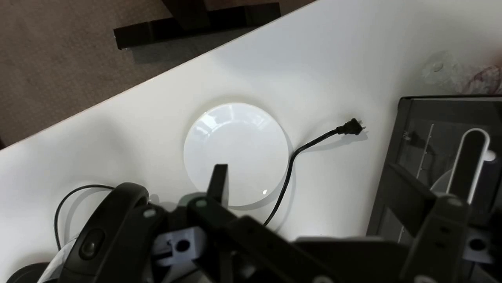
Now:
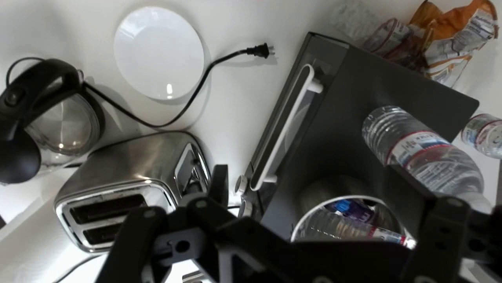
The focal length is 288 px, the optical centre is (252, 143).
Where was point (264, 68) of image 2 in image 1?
[354, 146]
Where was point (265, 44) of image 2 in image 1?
[353, 119]
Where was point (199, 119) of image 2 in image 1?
[286, 220]
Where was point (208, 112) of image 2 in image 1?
[296, 209]
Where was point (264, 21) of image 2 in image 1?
[348, 95]
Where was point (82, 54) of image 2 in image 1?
[145, 170]
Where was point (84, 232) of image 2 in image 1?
out of view
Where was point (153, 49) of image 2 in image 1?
[229, 149]
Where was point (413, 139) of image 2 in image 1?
out of view
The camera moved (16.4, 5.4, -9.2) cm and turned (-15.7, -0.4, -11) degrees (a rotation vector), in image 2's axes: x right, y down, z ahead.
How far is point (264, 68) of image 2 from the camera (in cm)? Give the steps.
Same point in image 1: (354, 146)
Lens distortion: small
Without the rotation = (354, 146) rotated by (15.7, 0.4, 11) degrees = (364, 86)
Parallax in x = 364 - 264 = 100 px
Pixels from centre = 364 - 252 = 112 px
Depth = (focal length * move right - pixels from centre * move ahead) / parallax = (288 * 16.4 - 112 * (-9.2)) / 100 = (4723.2 - (-1030.4)) / 100 = 5753.6 / 100 = 57.5 cm
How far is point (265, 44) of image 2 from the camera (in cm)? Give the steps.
Same point in image 1: (353, 119)
Lens distortion: small
Without the rotation = (353, 119) rotated by (15.7, 0.4, 11) degrees = (371, 58)
Parallax in x = 371 - 265 = 106 px
Pixels from centre = 371 - 252 = 119 px
Depth = (focal length * move right - pixels from centre * move ahead) / parallax = (288 * 16.4 - 119 * (-9.2)) / 106 = (4723.2 - (-1094.8)) / 106 = 5818 / 106 = 54.9 cm
